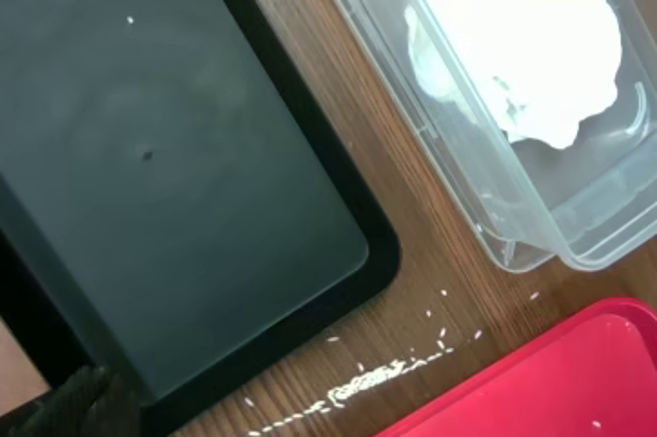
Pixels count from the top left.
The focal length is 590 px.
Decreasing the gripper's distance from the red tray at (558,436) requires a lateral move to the right.
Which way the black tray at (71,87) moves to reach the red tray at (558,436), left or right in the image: right.
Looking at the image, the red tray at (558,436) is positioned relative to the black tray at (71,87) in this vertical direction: down.
